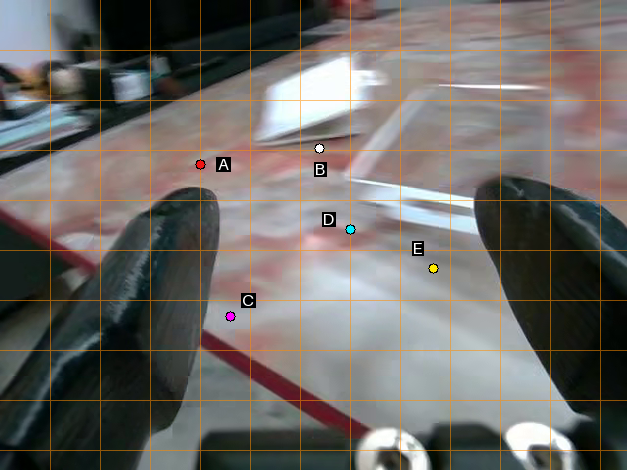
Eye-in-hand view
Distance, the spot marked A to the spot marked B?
93 mm.
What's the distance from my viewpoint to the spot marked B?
281 mm.
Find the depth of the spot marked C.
167 mm.
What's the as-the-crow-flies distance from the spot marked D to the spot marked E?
49 mm.
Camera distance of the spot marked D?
199 mm.
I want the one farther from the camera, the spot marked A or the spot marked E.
The spot marked A.
